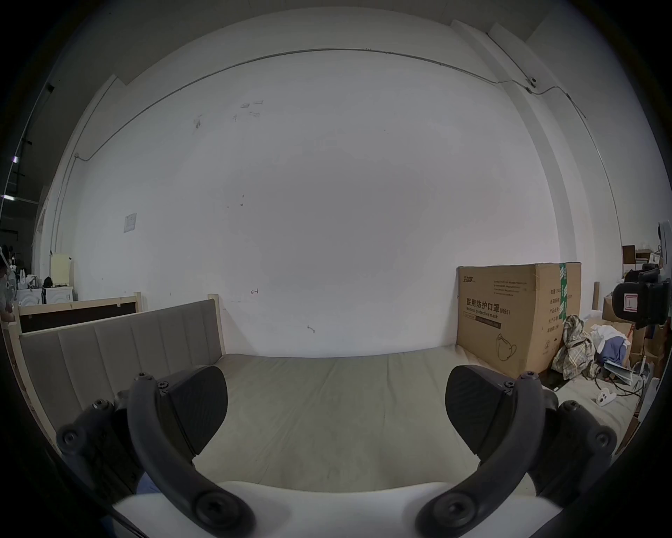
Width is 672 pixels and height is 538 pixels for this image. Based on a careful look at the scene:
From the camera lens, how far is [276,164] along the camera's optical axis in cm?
112.9

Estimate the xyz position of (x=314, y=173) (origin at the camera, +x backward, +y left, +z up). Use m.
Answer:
(-1.126, 0.138, 0.589)

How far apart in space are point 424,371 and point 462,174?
128.4cm

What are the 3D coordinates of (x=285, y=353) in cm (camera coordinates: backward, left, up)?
(-110.9, 30.7, -50.5)

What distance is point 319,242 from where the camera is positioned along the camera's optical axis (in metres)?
1.120

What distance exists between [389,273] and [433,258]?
0.988ft

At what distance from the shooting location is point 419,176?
111.7 cm

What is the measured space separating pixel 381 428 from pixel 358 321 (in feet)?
2.180

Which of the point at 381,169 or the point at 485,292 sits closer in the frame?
the point at 485,292

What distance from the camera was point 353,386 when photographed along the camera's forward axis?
2.448 feet

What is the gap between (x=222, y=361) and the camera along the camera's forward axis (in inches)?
37.71

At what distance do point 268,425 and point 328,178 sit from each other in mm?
1247

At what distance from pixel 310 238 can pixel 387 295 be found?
1.805ft

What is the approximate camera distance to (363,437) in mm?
441

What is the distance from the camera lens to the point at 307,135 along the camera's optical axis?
3.711 feet

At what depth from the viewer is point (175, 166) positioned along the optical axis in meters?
1.122

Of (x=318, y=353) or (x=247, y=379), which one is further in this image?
(x=318, y=353)

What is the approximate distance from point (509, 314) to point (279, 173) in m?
1.468

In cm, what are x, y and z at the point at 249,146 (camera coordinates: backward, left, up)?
(-113.2, 60.7, 85.9)

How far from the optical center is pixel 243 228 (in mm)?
1124
